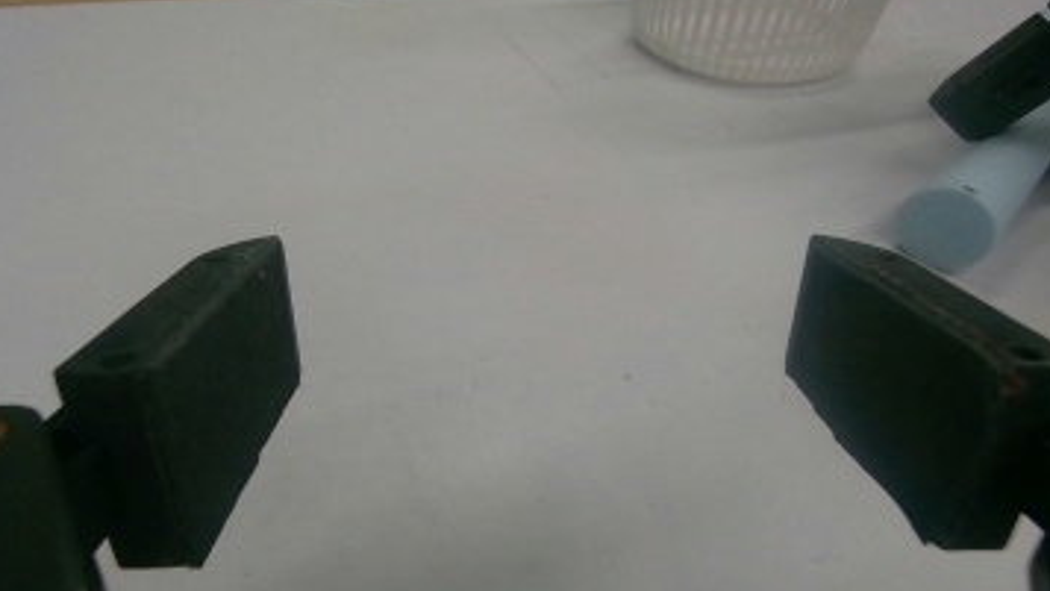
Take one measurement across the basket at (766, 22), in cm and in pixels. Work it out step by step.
Actual size ≈ 12.1 cm
Opposite edges: (630, 23), (877, 23)
Size in the image = 877 - 630 = 247 px
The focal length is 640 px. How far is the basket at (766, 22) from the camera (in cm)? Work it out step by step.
Distance = focal length * actual size / size in the image = 640 * 12.1 / 247 = 31.4 cm
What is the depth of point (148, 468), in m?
0.068
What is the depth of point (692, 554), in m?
0.141
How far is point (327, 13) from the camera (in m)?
0.350
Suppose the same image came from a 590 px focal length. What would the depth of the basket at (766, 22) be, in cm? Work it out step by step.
Distance = focal length * actual size / size in the image = 590 * 12.1 / 247 = 28.9 cm
